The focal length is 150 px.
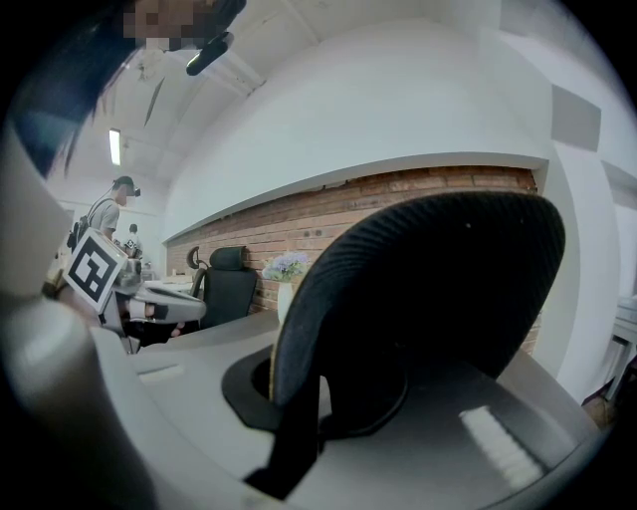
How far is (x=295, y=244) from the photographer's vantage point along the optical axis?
0.81 meters

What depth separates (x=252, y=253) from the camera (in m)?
0.98

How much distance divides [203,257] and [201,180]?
0.85 meters

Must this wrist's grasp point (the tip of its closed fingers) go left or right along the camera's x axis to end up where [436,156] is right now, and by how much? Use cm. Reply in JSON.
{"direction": "right", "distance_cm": 40.7}

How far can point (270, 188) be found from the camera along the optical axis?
0.73m

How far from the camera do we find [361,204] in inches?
25.26

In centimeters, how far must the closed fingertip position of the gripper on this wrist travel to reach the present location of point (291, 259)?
46.2

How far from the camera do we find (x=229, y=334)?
20.91 inches

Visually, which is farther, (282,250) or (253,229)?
(253,229)

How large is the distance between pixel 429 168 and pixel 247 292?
113.9 centimetres

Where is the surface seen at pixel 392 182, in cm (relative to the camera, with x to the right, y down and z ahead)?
(30.4, -29.8, 57.8)

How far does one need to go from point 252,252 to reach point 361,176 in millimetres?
823

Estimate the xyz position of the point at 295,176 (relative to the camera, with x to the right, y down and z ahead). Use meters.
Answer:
(-0.124, -0.349, 0.648)

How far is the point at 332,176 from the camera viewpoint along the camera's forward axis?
0.60 m

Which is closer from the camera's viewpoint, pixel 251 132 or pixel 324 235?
pixel 324 235

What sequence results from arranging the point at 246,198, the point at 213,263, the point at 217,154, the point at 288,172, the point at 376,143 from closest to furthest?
the point at 376,143 < the point at 288,172 < the point at 246,198 < the point at 213,263 < the point at 217,154

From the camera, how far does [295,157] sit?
65.5 centimetres

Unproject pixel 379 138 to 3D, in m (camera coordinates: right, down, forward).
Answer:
(0.219, -0.428, 0.469)

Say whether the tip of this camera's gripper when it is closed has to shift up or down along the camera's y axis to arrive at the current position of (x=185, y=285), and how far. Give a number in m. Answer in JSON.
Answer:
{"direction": "down", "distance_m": 0.334}

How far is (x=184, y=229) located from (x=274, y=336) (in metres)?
1.98

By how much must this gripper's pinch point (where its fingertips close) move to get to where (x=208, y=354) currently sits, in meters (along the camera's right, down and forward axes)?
(-0.371, 0.287, 0.267)

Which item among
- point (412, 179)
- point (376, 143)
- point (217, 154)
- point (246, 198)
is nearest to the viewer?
point (376, 143)

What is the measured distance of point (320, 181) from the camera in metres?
0.65

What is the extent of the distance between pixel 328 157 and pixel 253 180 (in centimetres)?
50.0

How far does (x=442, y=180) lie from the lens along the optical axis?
0.48 metres

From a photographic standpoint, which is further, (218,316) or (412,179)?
(218,316)

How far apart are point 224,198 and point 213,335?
0.93m
